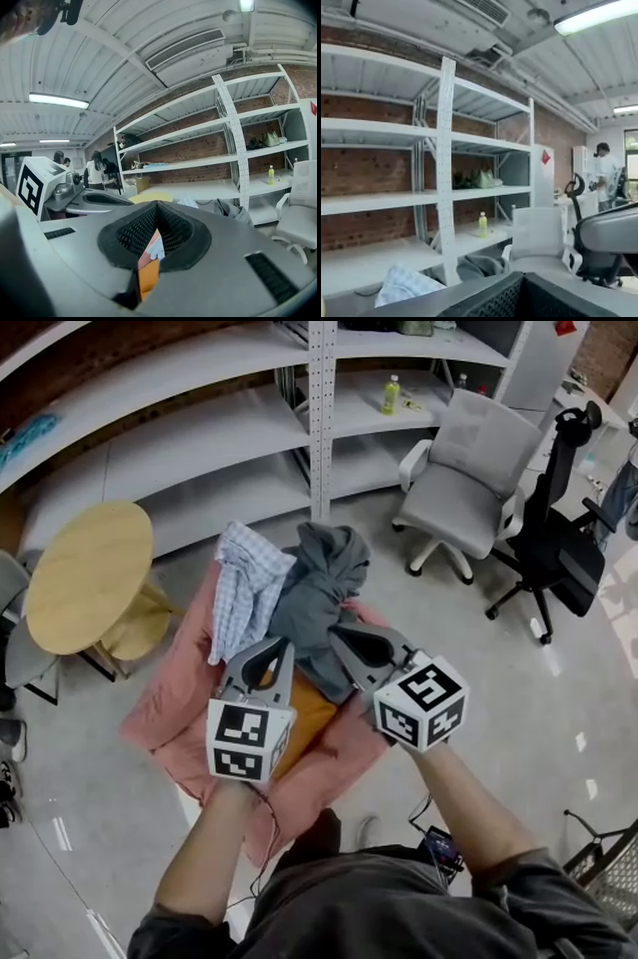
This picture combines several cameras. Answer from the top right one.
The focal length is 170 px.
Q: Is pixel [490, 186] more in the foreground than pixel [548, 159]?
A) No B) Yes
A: B)
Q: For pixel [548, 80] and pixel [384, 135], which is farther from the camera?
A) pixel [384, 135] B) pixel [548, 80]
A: B)
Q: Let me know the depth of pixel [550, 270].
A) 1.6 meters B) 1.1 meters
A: B)
